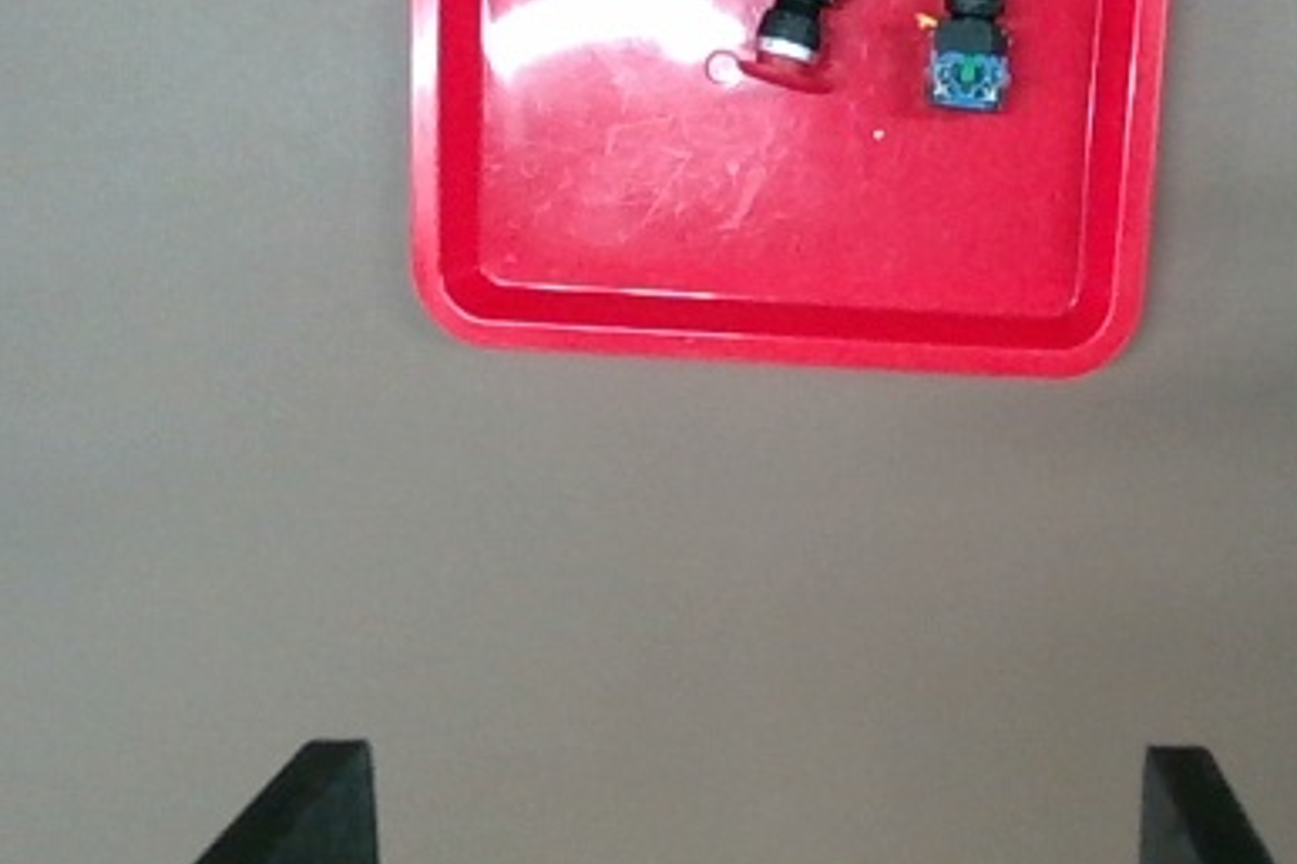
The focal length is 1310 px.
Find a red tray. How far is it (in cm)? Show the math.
Position in the image: (619, 200)
Opposite edges: (414, 39), (1159, 77)
Apparent span = √((1159 - 414)² + (77 - 39)²) = 746 px
Real span ≈ 33.1 cm
Depth = focal length × real span / apparent span = 1310 × 33.1 / 746 = 58.1 cm
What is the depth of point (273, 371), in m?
0.634
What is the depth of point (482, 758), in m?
0.668
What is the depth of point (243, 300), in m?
0.628
